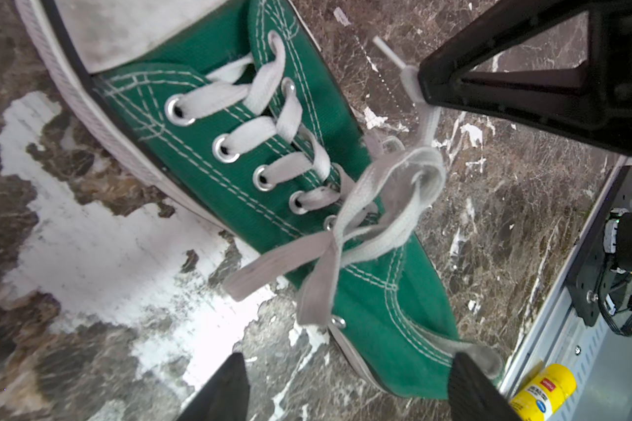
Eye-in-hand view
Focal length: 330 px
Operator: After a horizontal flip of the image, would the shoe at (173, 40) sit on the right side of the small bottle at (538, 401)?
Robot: Yes
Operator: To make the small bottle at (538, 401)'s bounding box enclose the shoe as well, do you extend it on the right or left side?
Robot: Left
